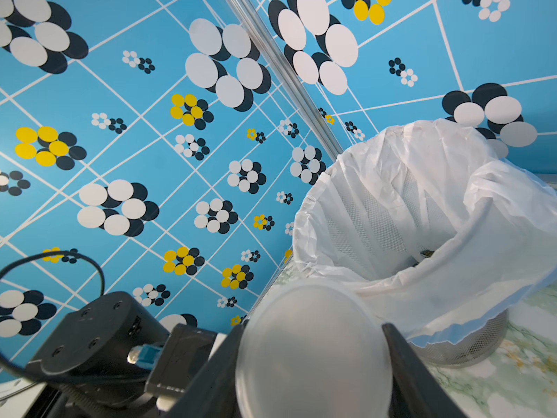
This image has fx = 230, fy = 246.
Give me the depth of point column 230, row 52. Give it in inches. 24.9 in
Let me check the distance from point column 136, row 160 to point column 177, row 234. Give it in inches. 7.7 in
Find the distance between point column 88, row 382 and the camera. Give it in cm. 17.3 cm
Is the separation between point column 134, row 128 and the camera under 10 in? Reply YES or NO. NO
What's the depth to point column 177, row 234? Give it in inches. 25.9 in
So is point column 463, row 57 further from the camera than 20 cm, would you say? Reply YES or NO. YES
